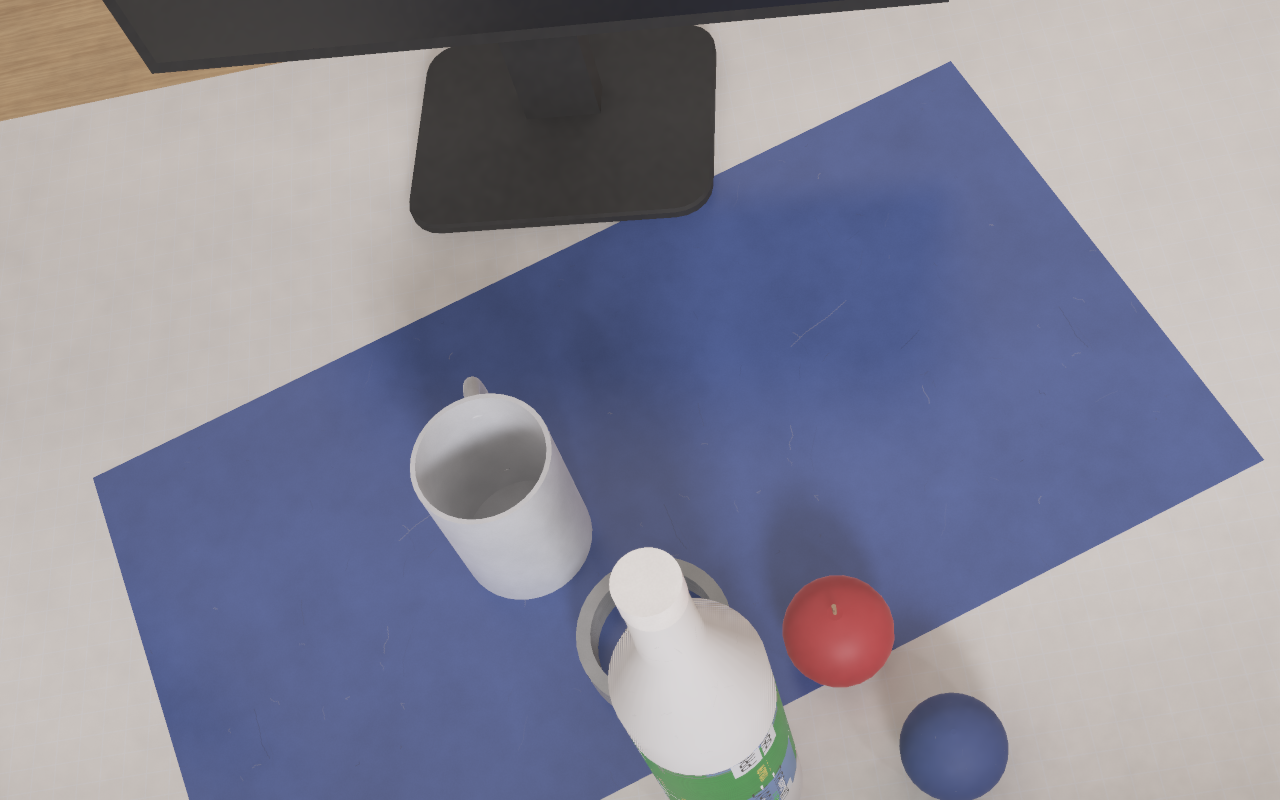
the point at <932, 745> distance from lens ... 32 inches
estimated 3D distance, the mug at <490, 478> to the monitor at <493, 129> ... 11 inches
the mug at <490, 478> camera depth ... 39 inches
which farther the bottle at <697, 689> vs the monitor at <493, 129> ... the monitor
